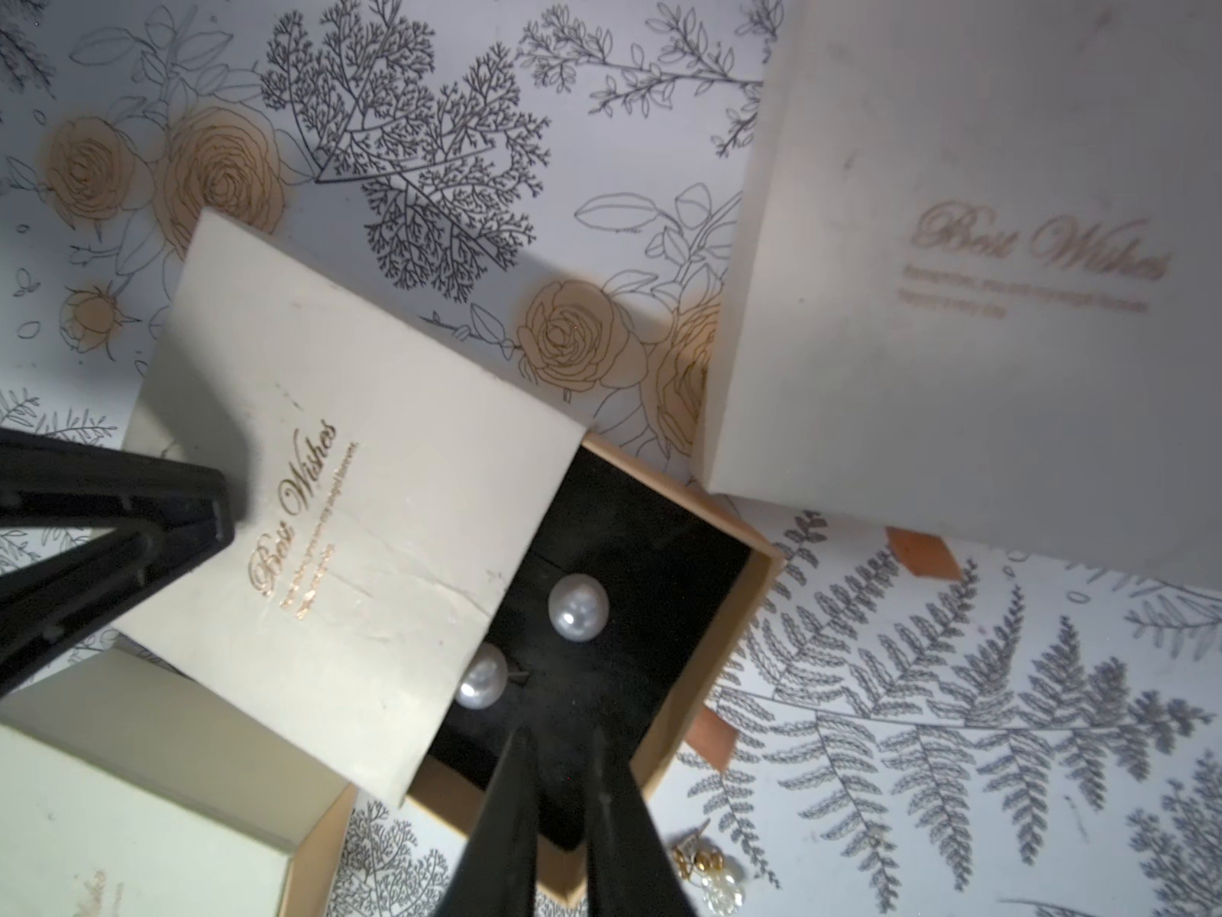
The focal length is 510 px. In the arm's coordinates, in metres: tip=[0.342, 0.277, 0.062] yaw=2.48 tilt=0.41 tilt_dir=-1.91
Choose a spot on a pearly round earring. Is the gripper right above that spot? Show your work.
Pearly round earring: pixel (577, 597)
Going straight down, the gripper lands at: (576, 678)
Offset right in the picture ≈ 0.000 m
Offset up in the picture ≈ 0.021 m
Picture right, in the arm's axes = (cos(yaw), sin(yaw)) = (cos(2.48), sin(2.48)) = (-0.789, 0.614)
Picture up, in the arm's axes = (-sin(yaw), cos(yaw)) = (-0.614, -0.789)
Move = offset right × picture right + offset up × picture up = 0.000 × (-0.789, 0.614) + 0.021 × (-0.614, -0.789) = (-0.013, -0.017) m
Target = tip + move = (0.342, 0.277) + (-0.013, -0.017) = (0.329, 0.260) m
Length of the move = √((-0.013)² + (-0.017)²) = 0.021 m
Lined up (within 0.02 m)? 0.021 ≥ 0.02, so no
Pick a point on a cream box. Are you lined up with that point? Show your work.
Cream box: pixel (144, 807)
Going straight down, the gripper lands at: (576, 678)
Offset right in the picture ≈ -0.104 m
Offset up in the picture ≈ -0.030 m
Picture right, in the arm's axes = (cos(yaw), sin(yaw)) = (cos(2.48), sin(2.48)) = (-0.789, 0.614)
Picture up, in the arm's axes = (-sin(yaw), cos(yaw)) = (-0.614, -0.789)
Move = offset right × picture right + offset up × picture up = -0.104 × (-0.789, 0.614) + (-0.030) × (-0.614, -0.789) = (0.100, -0.040) m
Target = tip + move = (0.342, 0.277) + (0.100, -0.040) = (0.442, 0.237) m
Length of the move = √(0.100² + (-0.040)²) = 0.108 m
Lined up (within 0.02 m)? 0.108 ≥ 0.02, so no
